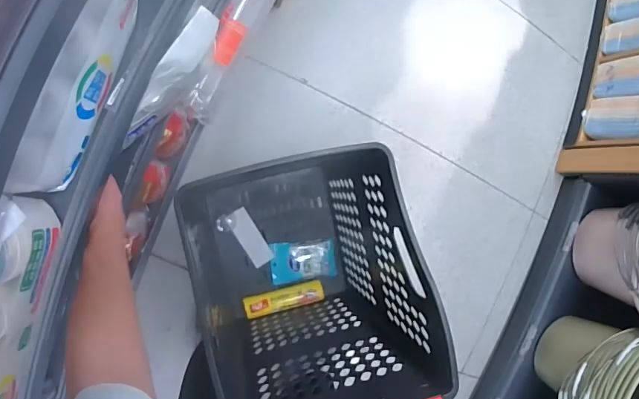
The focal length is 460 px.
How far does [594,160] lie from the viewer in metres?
1.282

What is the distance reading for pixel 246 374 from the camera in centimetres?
90.8

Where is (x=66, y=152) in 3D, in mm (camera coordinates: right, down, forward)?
(-276, -55, 447)

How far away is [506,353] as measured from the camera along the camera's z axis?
138.2 centimetres

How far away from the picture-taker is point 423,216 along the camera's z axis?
4.549 feet

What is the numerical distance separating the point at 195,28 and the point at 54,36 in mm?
308

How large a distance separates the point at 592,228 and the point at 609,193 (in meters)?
0.127

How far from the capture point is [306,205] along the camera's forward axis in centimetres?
122.9

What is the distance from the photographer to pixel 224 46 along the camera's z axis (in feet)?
3.148

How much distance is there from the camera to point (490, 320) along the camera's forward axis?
1.461 metres

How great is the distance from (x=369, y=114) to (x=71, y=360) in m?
1.134

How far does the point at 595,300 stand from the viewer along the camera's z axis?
1241 mm

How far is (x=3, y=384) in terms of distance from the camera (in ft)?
1.382

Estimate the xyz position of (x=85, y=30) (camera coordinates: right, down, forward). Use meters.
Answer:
(-0.224, -0.166, 0.381)

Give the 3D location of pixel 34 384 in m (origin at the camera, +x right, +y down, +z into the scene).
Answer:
(-0.397, 0.250, 0.509)
